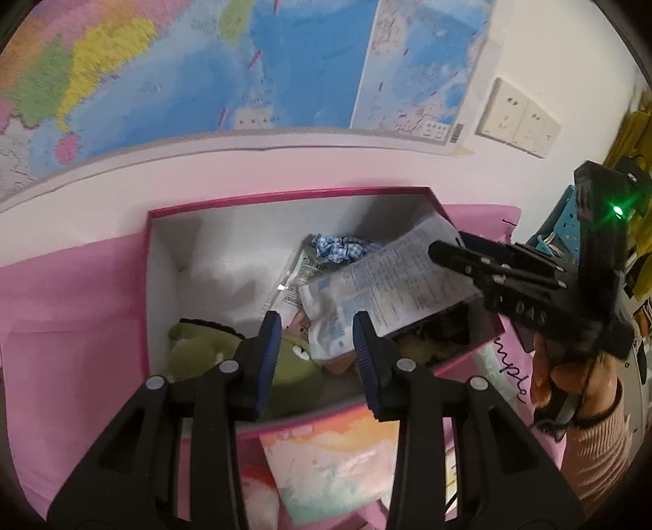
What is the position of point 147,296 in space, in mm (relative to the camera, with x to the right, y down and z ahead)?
(-119, 28, 146)

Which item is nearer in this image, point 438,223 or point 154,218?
point 154,218

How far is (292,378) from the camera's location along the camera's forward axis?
17.0 centimetres

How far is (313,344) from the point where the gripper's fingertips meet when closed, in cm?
7.4

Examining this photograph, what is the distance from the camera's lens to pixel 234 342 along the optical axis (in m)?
0.17

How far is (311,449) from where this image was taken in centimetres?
13.5

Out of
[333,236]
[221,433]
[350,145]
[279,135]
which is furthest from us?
[333,236]

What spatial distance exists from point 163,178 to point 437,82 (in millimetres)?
281

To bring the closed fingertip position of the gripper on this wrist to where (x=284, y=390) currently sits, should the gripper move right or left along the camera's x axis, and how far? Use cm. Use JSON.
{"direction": "left", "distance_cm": 2.4}

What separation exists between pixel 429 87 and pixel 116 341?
1.375 feet

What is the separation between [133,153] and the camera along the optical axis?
0.533ft

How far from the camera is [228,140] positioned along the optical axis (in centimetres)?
19.0

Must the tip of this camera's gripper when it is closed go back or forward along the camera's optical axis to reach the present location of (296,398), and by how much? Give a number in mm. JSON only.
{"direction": "forward", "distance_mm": 38}

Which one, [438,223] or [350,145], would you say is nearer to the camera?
[438,223]

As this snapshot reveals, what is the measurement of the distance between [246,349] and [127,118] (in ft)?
0.66

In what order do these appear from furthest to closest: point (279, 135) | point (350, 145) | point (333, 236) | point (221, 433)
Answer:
point (333, 236) → point (350, 145) → point (279, 135) → point (221, 433)

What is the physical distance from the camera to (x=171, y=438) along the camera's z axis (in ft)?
0.16

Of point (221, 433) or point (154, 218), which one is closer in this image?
point (221, 433)

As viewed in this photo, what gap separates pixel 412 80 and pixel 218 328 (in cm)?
27.8

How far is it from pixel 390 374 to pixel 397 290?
0.14m

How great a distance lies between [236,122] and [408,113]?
0.17m

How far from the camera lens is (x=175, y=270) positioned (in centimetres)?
23.3

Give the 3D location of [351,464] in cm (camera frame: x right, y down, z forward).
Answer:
(2.5, 14.6, 13.0)

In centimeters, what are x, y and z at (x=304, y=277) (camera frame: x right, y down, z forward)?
(-1.2, 2.2, 26.2)

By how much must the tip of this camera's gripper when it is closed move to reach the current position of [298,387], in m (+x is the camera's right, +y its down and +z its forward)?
(-0.013, 0.064, 0.040)

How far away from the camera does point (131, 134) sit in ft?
0.49

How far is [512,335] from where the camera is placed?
272 mm
